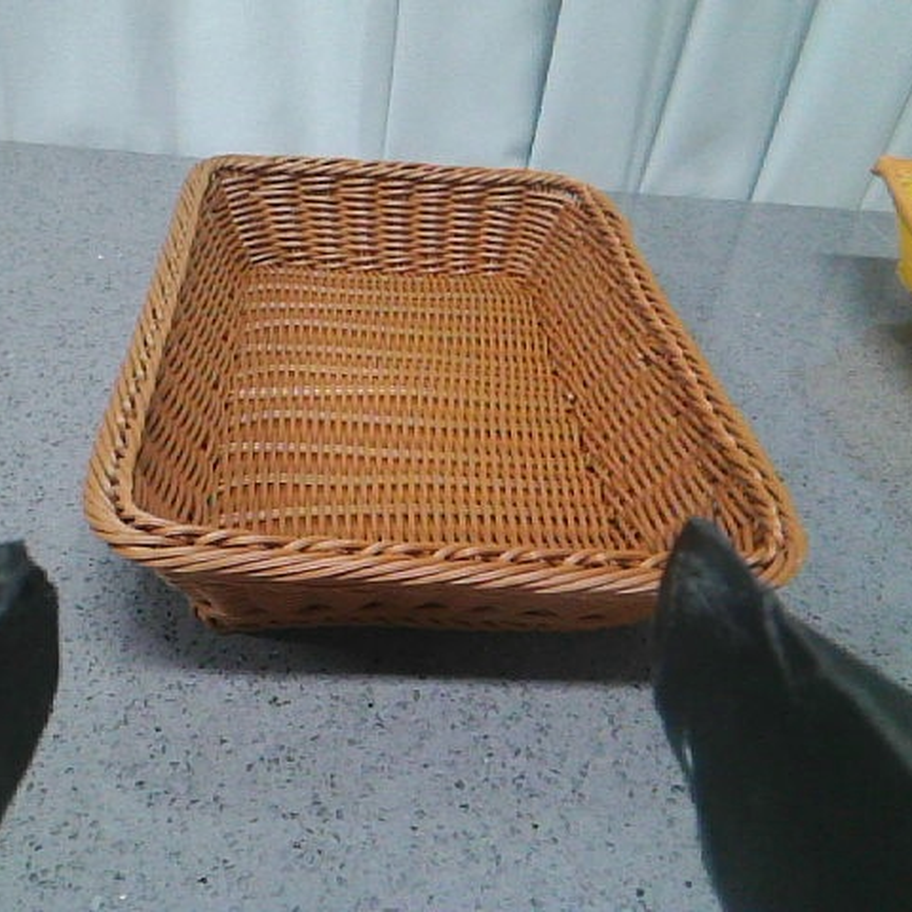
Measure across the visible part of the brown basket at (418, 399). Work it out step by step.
Real size ≈ 24.1 cm
Edges: (114, 392), (721, 392)
Size in the image = 721 - 114 = 607 px
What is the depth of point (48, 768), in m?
0.291
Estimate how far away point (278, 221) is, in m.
0.554
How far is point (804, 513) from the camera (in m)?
0.431
